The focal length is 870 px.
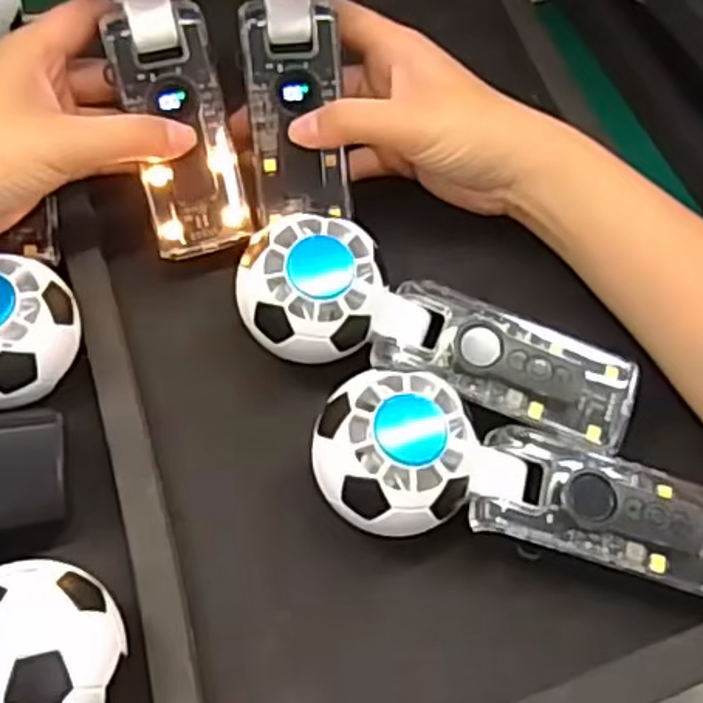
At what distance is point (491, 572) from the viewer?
14.34 inches

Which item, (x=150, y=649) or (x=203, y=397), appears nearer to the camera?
(x=150, y=649)

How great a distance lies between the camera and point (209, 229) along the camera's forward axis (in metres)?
0.407

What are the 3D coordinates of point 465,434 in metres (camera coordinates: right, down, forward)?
(0.044, 0.031, 0.336)

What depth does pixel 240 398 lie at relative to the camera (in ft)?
1.296

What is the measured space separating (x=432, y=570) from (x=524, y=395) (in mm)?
81

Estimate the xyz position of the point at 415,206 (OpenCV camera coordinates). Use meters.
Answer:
(0.033, -0.075, 0.441)

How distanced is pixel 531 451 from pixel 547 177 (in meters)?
0.120

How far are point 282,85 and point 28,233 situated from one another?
0.134 m

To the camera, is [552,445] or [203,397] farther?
[203,397]

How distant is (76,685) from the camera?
29.1 cm

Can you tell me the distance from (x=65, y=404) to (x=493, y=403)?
0.590 feet

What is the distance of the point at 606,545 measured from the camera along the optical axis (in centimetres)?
33.7

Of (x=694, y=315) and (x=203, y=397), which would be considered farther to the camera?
(x=203, y=397)

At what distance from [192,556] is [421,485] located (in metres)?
0.104

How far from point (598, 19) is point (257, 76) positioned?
0.230m

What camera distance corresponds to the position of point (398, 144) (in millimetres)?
377

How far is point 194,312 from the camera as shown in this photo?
0.414 metres

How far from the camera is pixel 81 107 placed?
0.400 meters

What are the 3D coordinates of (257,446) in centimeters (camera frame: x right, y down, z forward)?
(-4.0, 4.0, 38.3)

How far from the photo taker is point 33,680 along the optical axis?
28.4 centimetres
